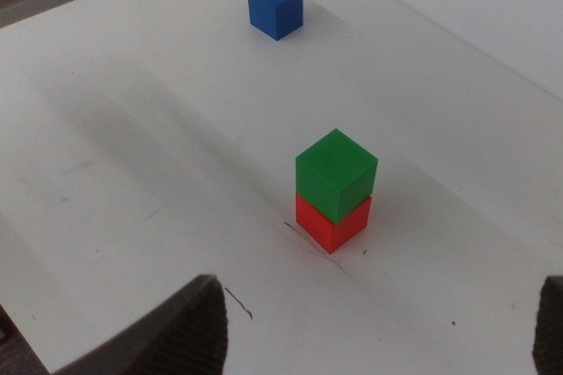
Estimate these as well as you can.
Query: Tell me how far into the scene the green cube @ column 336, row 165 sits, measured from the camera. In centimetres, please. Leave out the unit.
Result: 42.5
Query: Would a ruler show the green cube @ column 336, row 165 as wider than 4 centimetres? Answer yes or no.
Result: yes
